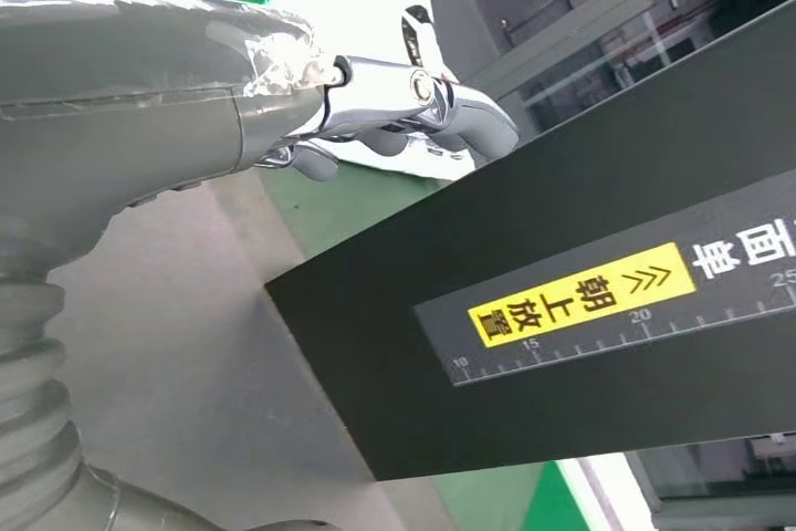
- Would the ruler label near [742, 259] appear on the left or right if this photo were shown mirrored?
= left
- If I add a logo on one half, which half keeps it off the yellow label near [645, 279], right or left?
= left
